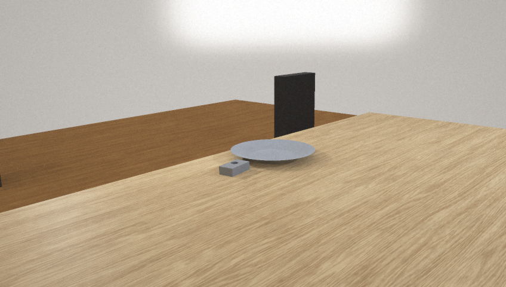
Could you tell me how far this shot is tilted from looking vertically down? approximately 76°
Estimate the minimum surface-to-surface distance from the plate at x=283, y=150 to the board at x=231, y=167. approximately 0.6 inches
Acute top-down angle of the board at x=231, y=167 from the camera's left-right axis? approximately 56°
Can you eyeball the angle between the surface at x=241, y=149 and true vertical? approximately 69°
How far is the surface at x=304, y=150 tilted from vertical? approximately 68°
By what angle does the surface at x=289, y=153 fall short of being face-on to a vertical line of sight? approximately 1°
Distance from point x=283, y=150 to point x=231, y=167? approximately 9.6 inches
